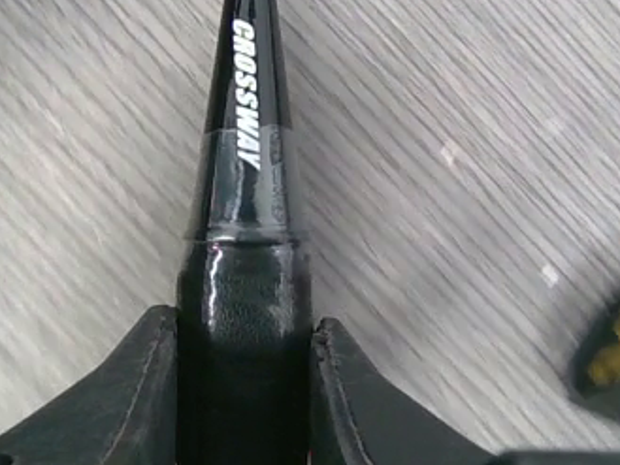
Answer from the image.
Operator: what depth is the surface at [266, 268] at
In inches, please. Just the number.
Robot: 5
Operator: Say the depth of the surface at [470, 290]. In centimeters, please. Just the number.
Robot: 16
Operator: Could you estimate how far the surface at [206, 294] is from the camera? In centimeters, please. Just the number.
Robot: 13
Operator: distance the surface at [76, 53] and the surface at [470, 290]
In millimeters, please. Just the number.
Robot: 99
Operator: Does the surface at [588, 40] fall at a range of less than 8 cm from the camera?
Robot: no
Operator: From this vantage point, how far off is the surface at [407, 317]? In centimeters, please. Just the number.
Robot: 16
